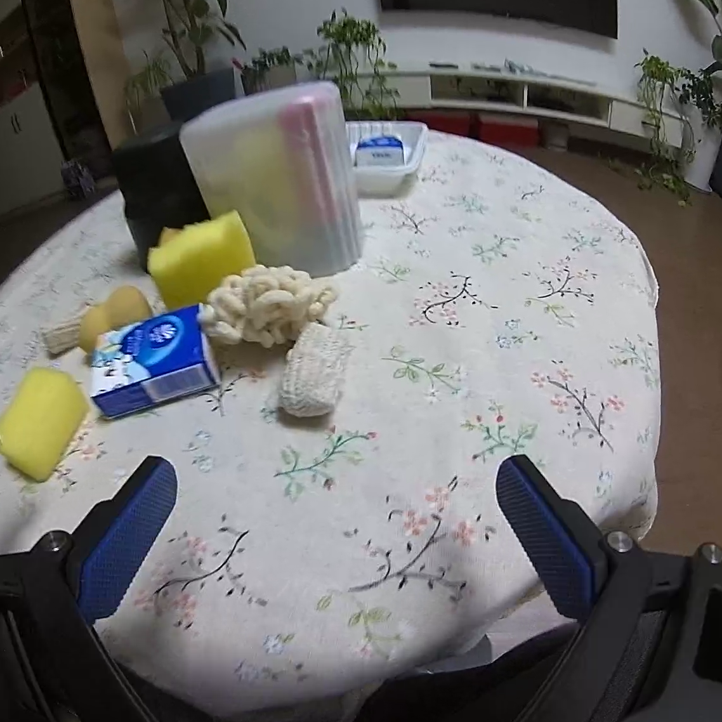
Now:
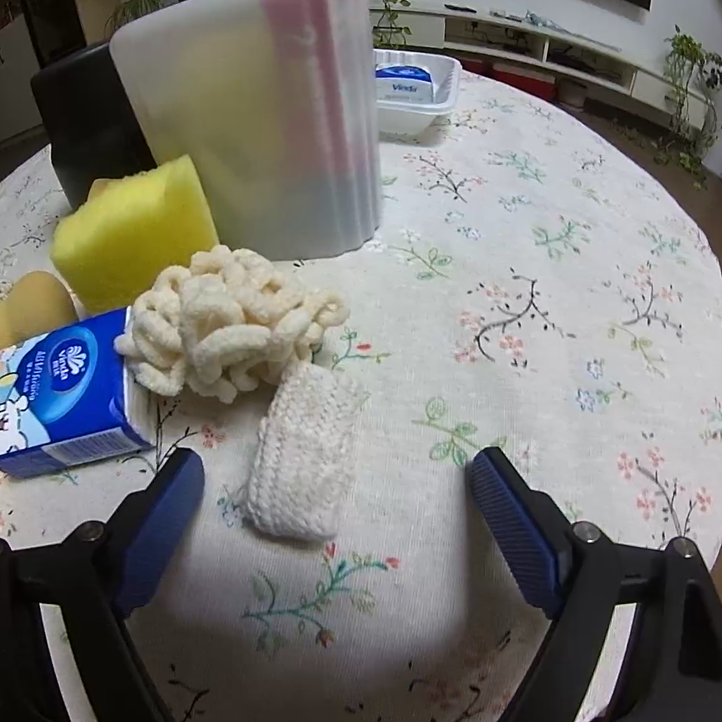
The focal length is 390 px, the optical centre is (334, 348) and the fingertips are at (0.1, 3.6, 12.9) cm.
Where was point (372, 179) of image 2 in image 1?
[353, 225]
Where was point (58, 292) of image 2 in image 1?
[141, 301]
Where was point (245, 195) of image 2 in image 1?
[272, 236]
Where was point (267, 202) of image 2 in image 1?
[286, 241]
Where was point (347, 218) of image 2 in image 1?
[338, 250]
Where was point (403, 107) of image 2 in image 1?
[379, 171]
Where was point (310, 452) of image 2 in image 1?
[318, 361]
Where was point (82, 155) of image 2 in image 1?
[155, 211]
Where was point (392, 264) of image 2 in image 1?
[370, 276]
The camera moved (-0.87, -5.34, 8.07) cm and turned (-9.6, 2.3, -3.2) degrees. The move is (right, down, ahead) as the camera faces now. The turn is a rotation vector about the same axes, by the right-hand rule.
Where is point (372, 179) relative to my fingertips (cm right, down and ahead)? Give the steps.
Match in image 1: (353, 225)
Lens distortion: too large to triangulate
Depth ≈ 16.3 cm
Right of the camera ≈ 1.7 cm
Down from the camera ≈ -7.6 cm
Offset = (right, down, depth) − fingertips = (1.7, -7.6, 16.3) − (0.1, 3.6, 12.9) = (1.6, -11.2, 3.4) cm
If I closed now, would that point be between the fingertips? no
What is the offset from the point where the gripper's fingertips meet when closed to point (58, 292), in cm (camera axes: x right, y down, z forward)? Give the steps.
Match in image 1: (141, 301)
Lens distortion: large, but it has little effect on this depth
Without the rotation = (141, 301) rotated by (9.6, -2.3, 3.2) degrees = (118, 219)
Parallax in y = 219 − 292 = -73 px
Pixels from centre = 219 − 348 = -129 px
Depth = (focal length × move down − pixels from centre × move ahead) / parallax = (390 × (-5.34) − (-129) × 8.07) / (-73) = (-2082.6 − (-1041.03)) / (-73) = -1041.57 / (-73) = 14.3 cm
Right of the camera ≈ -12.5 cm
Down from the camera ≈ -2.5 cm
Offset = (right, down, depth) − fingertips = (-12.5, -2.5, 14.3) − (0.1, 3.6, 12.9) = (-12.6, -6.1, 1.4) cm
If I closed now, would that point be between the fingertips? no
